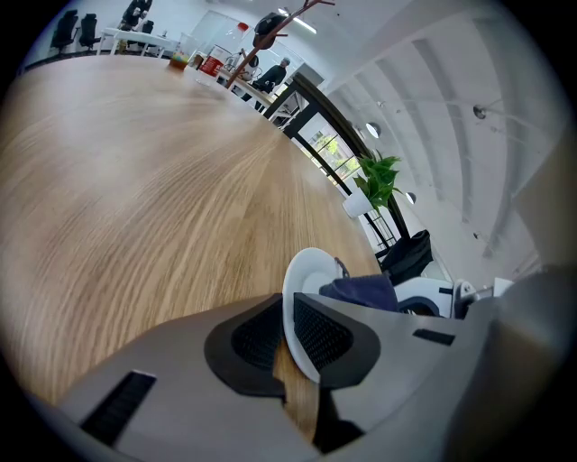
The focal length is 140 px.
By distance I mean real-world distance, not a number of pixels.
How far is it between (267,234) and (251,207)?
34 mm

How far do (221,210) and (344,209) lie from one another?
494 millimetres

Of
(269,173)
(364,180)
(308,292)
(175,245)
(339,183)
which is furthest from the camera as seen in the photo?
(339,183)

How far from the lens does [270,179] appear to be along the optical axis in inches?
8.18

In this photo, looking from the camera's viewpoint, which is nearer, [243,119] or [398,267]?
[243,119]

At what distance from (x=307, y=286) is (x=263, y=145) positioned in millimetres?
282

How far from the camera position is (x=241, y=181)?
0.151 meters

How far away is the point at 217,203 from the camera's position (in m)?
0.113

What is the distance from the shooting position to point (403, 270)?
89.6 centimetres

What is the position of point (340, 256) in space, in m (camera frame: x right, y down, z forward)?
(0.099, 0.052, 0.247)

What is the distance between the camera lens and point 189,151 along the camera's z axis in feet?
0.377

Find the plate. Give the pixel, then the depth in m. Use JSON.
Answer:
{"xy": [307, 275], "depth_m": 0.147}

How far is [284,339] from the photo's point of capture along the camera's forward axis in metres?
0.100

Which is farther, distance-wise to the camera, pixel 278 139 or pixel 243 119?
pixel 278 139

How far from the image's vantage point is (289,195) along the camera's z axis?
0.737 feet

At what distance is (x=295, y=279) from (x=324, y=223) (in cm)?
17.4

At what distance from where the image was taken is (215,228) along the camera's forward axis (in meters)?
0.099

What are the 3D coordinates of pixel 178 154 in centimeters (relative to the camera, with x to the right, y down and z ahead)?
(-10.8, -7.3, 10.2)
